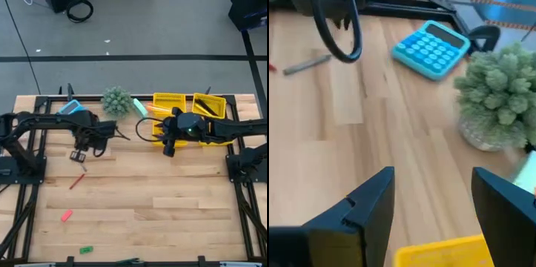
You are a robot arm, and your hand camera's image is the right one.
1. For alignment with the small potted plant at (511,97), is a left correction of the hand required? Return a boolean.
False
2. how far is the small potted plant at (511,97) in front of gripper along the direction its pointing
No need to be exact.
Approx. 7 inches.
